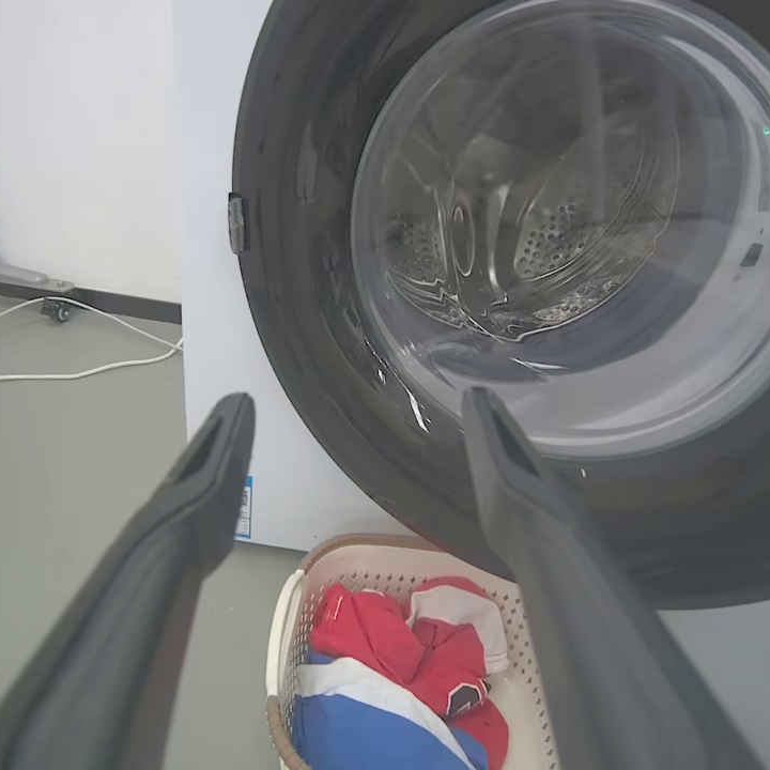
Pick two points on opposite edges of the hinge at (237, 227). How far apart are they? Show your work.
Real size: about 4.8 cm
Opposite edges: (233, 191), (240, 253)
Size in pixels = sqrt((240 - 233)^2 + (253 - 191)^2) = 62 px
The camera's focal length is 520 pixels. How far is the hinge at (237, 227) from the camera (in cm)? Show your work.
Depth = focal length * real size / size in pixels = 520 * 4.8 / 62 = 40.3 cm
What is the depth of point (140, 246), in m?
1.114
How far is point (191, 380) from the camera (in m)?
0.542
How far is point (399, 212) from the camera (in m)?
0.469
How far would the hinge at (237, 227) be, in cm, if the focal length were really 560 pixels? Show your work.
Depth = focal length * real size / size in pixels = 560 * 4.8 / 62 = 43.4 cm
